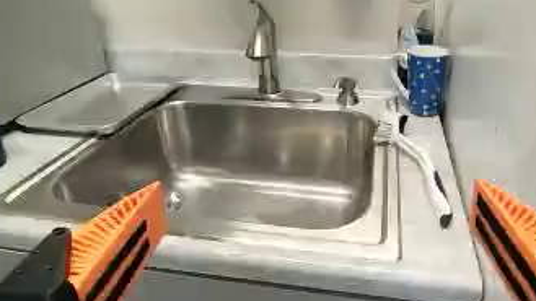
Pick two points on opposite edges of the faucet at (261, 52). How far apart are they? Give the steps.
Physical size ≈ 24.5 cm
Edge pixels: (257, 0), (266, 97)
Apparent size = √((266 − 257)² + (97 − 0)²) = 97 px
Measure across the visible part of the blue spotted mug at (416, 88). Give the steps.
Physical size ≈ 14.6 cm
Edge pixels: (413, 113), (422, 45)
Apparent size = √((422 − 413)² + (113 − 45)²) = 69 px
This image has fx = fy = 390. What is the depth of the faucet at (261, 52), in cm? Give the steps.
Depth = focal length × physical size / apparent size = 390 × 24.5 / 97 = 98.5 cm
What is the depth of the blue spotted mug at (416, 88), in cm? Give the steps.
Depth = focal length × physical size / apparent size = 390 × 14.6 / 69 = 82.5 cm
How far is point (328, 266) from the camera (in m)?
0.470
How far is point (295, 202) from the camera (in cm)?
87.8
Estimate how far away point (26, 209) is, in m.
0.575
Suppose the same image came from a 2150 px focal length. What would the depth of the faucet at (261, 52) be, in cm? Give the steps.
Depth = focal length × physical size / apparent size = 2150 × 24.5 / 97 = 543.0 cm
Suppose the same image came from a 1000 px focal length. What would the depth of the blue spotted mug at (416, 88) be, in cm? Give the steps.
Depth = focal length × physical size / apparent size = 1000 × 14.6 / 69 = 211.6 cm
